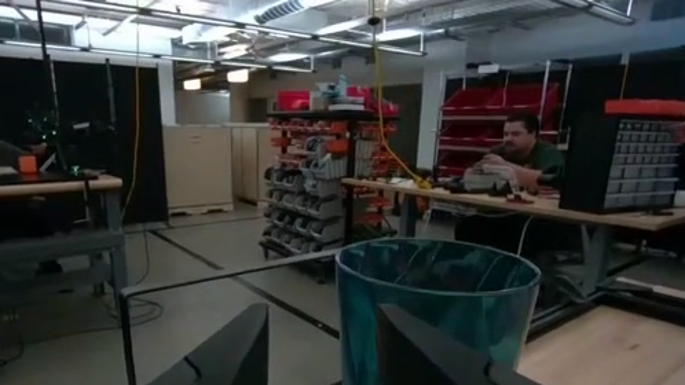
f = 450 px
(1) Gripper needs to go left or right to reach the teal cup near (469, 307)?
A) right B) left
Solution: A
(2) How much more forward travel do the fingers need to be level with the teal cup near (469, 307)?
A) 3.1 cm B) 5.4 cm
Solution: B
